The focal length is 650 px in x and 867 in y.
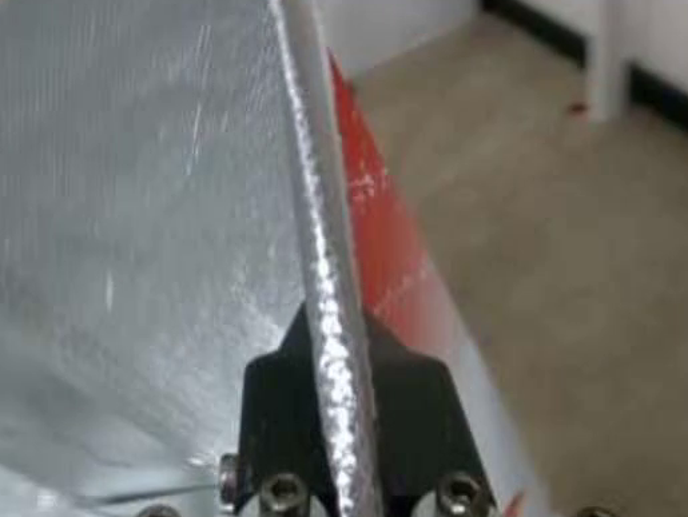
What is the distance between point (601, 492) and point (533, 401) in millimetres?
127

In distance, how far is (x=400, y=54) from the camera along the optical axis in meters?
1.50

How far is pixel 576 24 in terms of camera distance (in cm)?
130.3

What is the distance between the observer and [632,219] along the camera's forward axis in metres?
1.00

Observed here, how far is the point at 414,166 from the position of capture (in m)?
1.20

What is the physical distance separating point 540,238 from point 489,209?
0.320 feet

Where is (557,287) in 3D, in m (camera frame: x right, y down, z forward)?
(0.296, 0.033, 0.936)

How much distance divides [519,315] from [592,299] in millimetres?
97

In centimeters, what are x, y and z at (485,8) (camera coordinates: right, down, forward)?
(32.0, -42.7, 155.5)

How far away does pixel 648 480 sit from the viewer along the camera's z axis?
713 mm

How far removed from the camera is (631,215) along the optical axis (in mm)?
1004

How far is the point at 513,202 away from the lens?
1.08 meters

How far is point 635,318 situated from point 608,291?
0.167 ft

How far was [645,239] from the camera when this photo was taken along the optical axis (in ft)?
3.17

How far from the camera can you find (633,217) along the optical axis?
1003 mm

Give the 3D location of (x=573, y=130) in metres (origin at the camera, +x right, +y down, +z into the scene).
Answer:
(0.393, -0.163, 1.173)
